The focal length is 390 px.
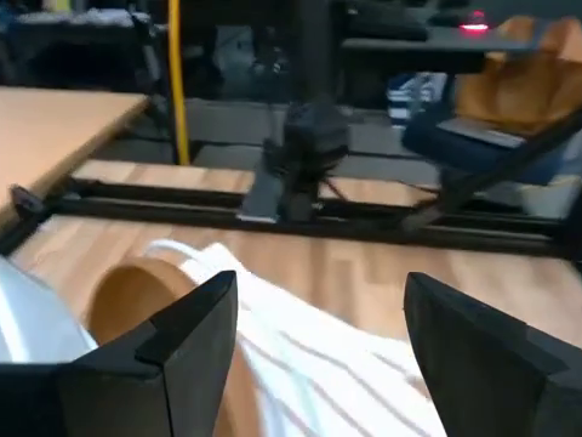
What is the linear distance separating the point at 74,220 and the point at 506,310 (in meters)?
0.573

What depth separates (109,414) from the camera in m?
0.043

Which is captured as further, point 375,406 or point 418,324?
point 375,406

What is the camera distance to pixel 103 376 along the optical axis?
42 millimetres

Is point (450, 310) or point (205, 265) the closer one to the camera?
point (450, 310)

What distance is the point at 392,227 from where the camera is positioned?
1.747 ft

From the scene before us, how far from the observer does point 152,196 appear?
0.595 m

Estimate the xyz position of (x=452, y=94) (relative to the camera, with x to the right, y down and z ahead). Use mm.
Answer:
(612, -472, 1518)

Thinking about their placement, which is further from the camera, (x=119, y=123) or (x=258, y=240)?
(x=119, y=123)

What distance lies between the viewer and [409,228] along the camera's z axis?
0.514 meters

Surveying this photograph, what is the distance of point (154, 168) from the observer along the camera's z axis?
0.698 metres

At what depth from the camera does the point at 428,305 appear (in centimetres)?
8.9

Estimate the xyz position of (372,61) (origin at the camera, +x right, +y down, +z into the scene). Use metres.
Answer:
(0.160, -0.308, 0.780)

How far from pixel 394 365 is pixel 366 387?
0.113 feet

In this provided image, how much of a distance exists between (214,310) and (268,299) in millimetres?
356

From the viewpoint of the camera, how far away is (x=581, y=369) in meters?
0.059

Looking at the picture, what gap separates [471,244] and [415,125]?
1003 mm

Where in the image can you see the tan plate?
(131, 305)
